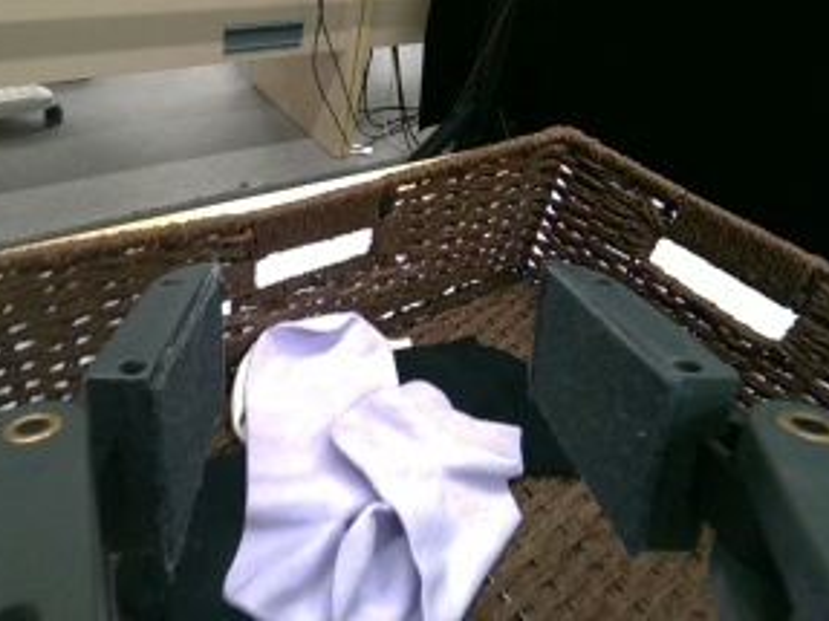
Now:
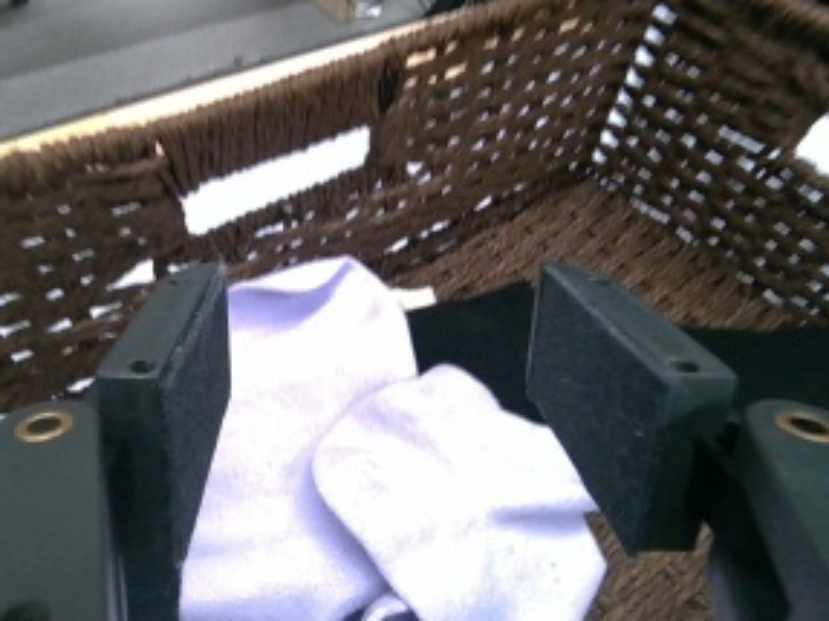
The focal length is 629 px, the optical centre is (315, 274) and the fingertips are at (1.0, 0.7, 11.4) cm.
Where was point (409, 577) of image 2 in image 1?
[392, 491]
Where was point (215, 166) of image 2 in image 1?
[278, 243]
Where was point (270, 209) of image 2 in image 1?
[306, 276]
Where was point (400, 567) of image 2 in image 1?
[386, 486]
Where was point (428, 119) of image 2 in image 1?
[410, 226]
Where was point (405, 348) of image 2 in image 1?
[391, 370]
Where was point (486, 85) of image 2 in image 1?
[448, 207]
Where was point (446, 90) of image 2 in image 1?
[422, 209]
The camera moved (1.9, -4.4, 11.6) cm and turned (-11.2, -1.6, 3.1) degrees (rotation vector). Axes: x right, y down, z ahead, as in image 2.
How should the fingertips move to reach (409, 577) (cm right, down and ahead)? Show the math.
In image 1: (392, 491)
Lens distortion: small
With the camera's turn undone = (392, 491) rotated by (11.2, 1.6, -3.1) degrees = (414, 356)
Shift in y = 356 - 577 = -221 px
Pixels from centre = 356 - 274 = 82 px
Depth = (focal length * move down - pixels from centre * move ahead) / shift = (629 * (-4.4) - 82 * 11.6) / (-221) = (-2767.6 - 951.2) / (-221) = -3718.8 / (-221) = 16.8 cm
Right of the camera = (x - centre x) * depth / focal length = (409 - 315) * 16.8 / 629 = 2.5 cm
Down from the camera = (y - centre y) * depth / focal length = (577 - 274) * 16.8 / 629 = 8.1 cm
Offset = (right, down, depth) - fingertips = (2.5, 8.1, 16.8) - (1.0, 0.7, 11.4) = (1.5, 7.4, 5.4) cm
If I closed now, would that point be between the fingertips? no
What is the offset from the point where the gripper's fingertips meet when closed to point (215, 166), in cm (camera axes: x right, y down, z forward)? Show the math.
In image 1: (278, 243)
Lens distortion: small
With the camera's turn undone = (278, 243) rotated by (11.2, 1.6, -3.1) degrees = (290, 119)
Shift in x = 290 - 215 = 75 px
Pixels from centre = 290 - 315 = -25 px
Depth = (focal length * move right - pixels from centre * move ahead) / shift = (629 * 1.9 - (-25) * 11.6) / 75 = (1195.1 - (-290)) / 75 = 1485.1 / 75 = 19.8 cm
Right of the camera = (x - centre x) * depth / focal length = (215 - 315) * 19.8 / 629 = -3.1 cm
Down from the camera = (y - centre y) * depth / focal length = (166 - 274) * 19.8 / 629 = -3.4 cm
Offset = (right, down, depth) - fingertips = (-3.1, -3.4, 19.8) - (1.0, 0.7, 11.4) = (-4.1, -4.1, 8.4) cm
If I closed now, would that point be between the fingertips? no
